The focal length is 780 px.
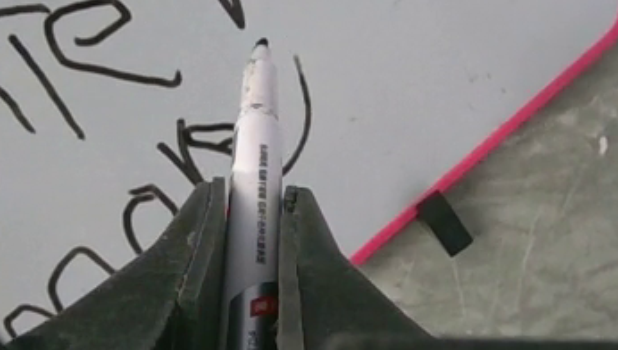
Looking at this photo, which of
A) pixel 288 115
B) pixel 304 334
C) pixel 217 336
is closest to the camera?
pixel 304 334

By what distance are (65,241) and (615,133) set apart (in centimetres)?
24.9

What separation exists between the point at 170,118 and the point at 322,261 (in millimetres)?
200

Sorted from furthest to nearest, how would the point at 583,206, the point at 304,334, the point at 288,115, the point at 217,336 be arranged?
the point at 583,206
the point at 288,115
the point at 217,336
the point at 304,334

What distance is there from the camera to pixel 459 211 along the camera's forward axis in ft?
1.205

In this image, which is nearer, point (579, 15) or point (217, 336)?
point (217, 336)

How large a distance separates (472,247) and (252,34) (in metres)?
0.154

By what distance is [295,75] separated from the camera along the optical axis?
29.6 cm

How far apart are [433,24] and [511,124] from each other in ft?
0.209

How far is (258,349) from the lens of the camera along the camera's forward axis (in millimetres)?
109

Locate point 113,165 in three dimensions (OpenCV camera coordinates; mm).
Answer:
(-76, -4, 297)

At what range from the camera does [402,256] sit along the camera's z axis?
0.376 m

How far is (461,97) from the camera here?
0.320 m

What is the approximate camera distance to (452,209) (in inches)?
14.03

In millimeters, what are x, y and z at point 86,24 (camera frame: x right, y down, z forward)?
(-80, -54, 271)

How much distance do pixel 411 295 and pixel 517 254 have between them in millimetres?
52

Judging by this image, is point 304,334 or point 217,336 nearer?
point 304,334

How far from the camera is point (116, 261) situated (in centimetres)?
31.8

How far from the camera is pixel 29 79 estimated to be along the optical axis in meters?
0.275

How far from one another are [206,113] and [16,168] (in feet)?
0.243

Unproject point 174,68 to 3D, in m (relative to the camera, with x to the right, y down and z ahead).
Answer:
(-0.050, -0.040, 0.284)

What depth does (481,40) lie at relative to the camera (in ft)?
1.013
